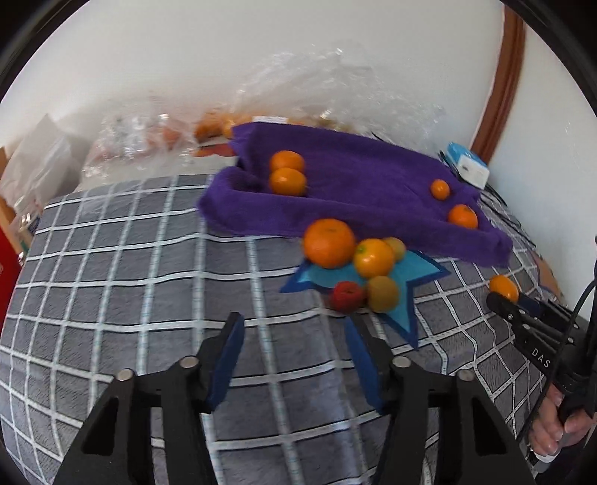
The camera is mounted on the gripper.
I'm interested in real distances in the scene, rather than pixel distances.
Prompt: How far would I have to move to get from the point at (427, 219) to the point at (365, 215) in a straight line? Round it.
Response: 3 inches

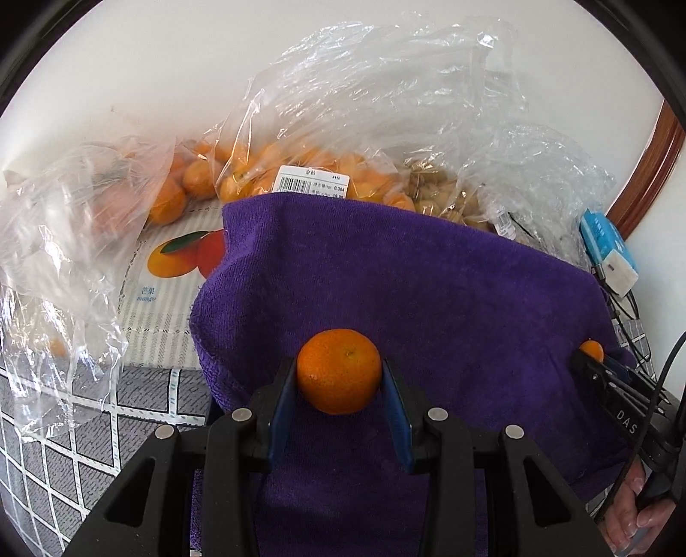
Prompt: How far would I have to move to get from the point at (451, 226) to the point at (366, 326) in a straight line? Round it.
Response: 4 inches

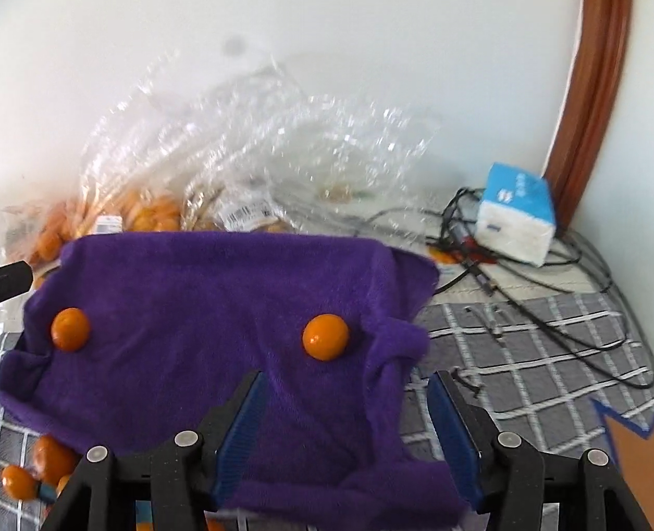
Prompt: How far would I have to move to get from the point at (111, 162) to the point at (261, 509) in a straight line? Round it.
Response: 15 inches

